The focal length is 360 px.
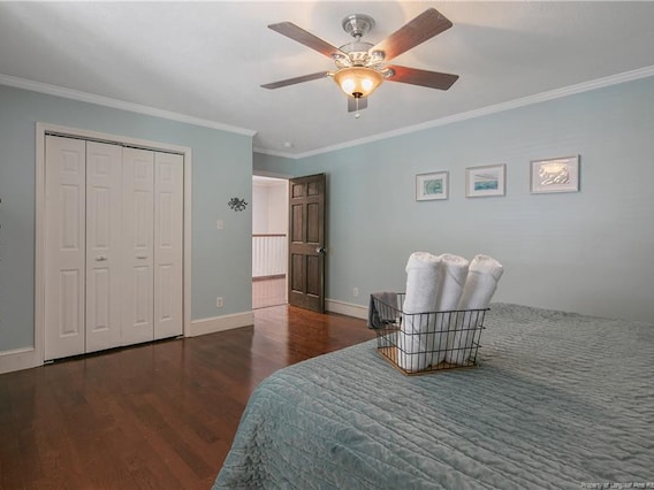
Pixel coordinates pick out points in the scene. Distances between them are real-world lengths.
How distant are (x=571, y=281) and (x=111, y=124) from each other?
182 inches

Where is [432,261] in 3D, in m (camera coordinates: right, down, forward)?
(0.31, 0.05, 1.03)

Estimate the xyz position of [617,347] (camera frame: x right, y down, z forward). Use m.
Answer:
(1.07, 0.38, 1.28)

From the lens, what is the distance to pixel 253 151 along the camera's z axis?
541 cm

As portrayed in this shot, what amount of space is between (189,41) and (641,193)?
3.60m

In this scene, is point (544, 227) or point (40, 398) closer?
point (40, 398)

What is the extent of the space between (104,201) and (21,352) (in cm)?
148

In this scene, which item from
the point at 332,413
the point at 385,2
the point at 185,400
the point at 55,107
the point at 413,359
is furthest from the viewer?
the point at 55,107

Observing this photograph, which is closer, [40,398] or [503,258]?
[40,398]

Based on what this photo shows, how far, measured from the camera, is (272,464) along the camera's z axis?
0.95m

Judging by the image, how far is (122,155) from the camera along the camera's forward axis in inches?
145

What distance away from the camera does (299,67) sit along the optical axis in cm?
275

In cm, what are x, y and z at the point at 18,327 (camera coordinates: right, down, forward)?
(-265, 71, 315)

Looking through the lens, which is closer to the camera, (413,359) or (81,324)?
(413,359)

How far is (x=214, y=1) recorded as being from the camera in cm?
202

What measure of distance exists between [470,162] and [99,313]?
411 cm

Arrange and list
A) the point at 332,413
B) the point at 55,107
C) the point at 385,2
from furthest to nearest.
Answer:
the point at 55,107, the point at 385,2, the point at 332,413

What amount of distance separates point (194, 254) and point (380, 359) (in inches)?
138

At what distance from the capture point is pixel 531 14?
207cm

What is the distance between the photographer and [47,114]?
128 inches

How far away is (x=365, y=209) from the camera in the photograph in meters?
4.91

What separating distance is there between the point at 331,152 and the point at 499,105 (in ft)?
8.02

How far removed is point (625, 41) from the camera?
2343mm
